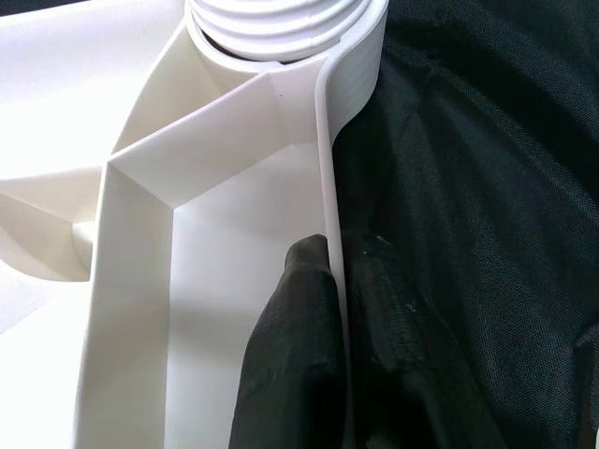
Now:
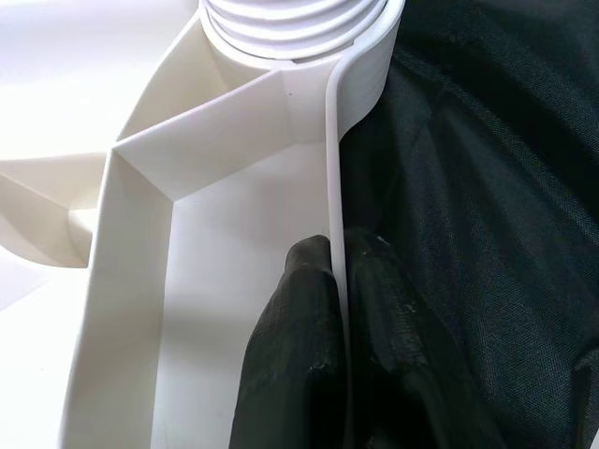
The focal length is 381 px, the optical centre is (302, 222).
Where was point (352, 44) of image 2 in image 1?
[338, 41]
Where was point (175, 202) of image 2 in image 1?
[175, 210]
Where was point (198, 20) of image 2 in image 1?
[185, 27]
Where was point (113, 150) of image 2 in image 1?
[109, 163]
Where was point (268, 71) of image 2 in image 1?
[256, 74]
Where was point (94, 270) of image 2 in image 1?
[97, 283]
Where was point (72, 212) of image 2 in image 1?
[76, 226]
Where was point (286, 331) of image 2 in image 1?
on the gripper
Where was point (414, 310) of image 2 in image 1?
on the gripper
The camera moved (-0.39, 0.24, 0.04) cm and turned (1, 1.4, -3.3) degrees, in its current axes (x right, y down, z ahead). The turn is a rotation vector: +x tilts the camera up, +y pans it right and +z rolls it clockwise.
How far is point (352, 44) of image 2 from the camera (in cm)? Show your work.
In image 1: (338, 41)
Lens distortion: small
With the camera's turn undone = (338, 41) rotated by (-1, -1.4, 3.3) degrees = (338, 52)
Disparity in x = 338 - 352 = -14 px
Pixels from centre = 338 - 302 = 36 px
Depth = (focal length * move right - pixels from centre * move ahead) / disparity = (381 * (-0.39) - 36 * 0.04) / (-14) = (-148.59 - 1.44) / (-14) = -150.03 / (-14) = 10.7 cm
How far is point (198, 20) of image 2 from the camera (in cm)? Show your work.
In image 1: (185, 27)
Lens distortion: small
With the camera's turn undone = (185, 27) rotated by (-1, -1.4, 3.3) degrees = (187, 27)
Disparity in x = 187 - 198 = -11 px
Pixels from centre = 187 - 302 = -115 px
Depth = (focal length * move right - pixels from centre * move ahead) / disparity = (381 * (-0.39) - (-115) * 0.04) / (-11) = (-148.59 - (-4.6)) / (-11) = -143.99 / (-11) = 13.1 cm
